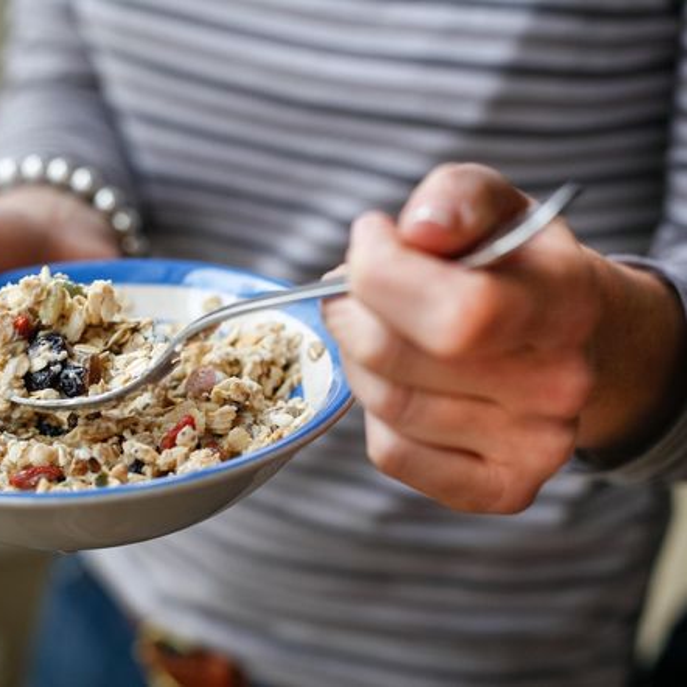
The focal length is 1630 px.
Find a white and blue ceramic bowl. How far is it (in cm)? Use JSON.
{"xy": [104, 502], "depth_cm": 44.4}
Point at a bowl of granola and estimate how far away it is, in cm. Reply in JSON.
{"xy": [76, 348], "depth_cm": 51.4}
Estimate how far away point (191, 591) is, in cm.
70.6
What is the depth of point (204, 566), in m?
0.698
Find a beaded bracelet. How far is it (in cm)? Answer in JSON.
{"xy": [61, 181], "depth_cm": 66.3}
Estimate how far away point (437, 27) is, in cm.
60.9
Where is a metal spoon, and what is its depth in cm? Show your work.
Location: (310, 291)
Endpoints: (20, 403), (580, 188)
Apparent size = sqrt((580 - 20)**2 + (403 - 188)**2) = 600 px
Real size ~ 15.6 cm
Depth = focal length * real size / apparent size = 1630 * 15.6 / 600 = 42.4 cm
